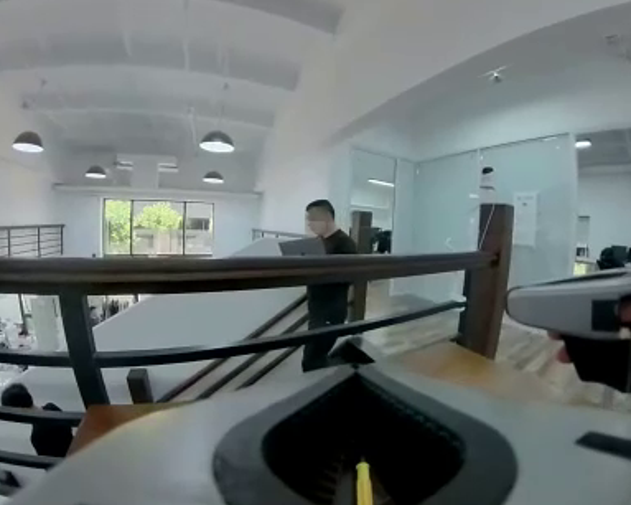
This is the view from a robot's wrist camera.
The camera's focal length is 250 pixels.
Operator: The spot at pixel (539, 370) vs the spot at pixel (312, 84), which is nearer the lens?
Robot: The spot at pixel (539, 370)
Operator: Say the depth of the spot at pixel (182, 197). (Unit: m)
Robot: 5.16 m
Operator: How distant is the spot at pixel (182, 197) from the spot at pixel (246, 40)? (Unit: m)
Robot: 3.47 m
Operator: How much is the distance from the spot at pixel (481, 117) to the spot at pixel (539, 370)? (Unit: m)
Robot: 3.08 m
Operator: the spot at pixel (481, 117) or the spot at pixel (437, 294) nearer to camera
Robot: The spot at pixel (481, 117)
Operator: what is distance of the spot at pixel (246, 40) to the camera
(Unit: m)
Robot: 2.85 m
